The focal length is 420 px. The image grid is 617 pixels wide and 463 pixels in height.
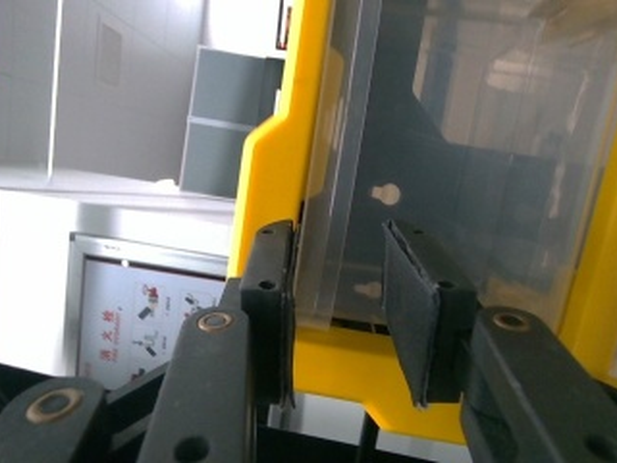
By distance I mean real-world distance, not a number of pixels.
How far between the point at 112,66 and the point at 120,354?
5.445ft

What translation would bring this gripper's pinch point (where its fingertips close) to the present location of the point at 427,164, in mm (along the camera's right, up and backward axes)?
(25, 25, -2)

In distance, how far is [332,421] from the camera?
1.227 m

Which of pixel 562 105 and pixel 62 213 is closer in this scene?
pixel 562 105

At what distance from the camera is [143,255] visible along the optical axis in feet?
4.329

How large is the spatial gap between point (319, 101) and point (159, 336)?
1376 mm

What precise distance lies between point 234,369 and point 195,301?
1.319 meters

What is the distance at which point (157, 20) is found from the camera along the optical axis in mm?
2581

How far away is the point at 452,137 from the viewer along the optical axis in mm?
112

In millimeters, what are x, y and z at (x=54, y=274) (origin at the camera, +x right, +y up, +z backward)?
(-841, -144, -1351)

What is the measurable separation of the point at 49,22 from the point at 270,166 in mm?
2281

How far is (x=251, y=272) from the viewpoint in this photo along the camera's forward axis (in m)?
0.077

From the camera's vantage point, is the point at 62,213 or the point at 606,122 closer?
the point at 606,122

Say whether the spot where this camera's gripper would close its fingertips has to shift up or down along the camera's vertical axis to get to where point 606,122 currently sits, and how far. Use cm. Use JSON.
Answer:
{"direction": "up", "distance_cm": 3.6}

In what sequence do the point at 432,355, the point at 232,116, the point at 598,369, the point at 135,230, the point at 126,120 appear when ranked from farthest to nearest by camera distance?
the point at 126,120
the point at 232,116
the point at 135,230
the point at 598,369
the point at 432,355

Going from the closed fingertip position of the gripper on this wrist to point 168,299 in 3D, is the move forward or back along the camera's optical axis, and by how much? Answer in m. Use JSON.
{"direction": "forward", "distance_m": 1.211}

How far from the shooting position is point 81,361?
4.520 ft

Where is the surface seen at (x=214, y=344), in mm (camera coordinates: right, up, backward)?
(-15, -18, -65)

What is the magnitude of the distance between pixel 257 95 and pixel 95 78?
984mm

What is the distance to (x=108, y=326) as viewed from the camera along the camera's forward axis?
1.355m

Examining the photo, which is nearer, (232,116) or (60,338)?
(60,338)

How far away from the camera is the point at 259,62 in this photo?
1.797m

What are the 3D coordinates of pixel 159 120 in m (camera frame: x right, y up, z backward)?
(-0.964, 0.715, -2.654)

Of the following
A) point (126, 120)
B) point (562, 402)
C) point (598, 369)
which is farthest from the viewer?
point (126, 120)

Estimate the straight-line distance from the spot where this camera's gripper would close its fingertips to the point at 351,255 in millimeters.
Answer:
9

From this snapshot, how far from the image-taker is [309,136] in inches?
4.31

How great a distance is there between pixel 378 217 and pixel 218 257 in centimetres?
121.9
